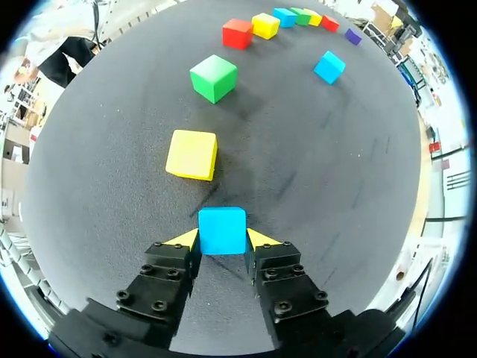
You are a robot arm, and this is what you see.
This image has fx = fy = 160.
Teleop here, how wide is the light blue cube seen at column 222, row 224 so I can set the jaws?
About 1.1 inches.

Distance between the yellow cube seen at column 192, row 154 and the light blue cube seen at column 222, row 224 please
approx 1.9 inches

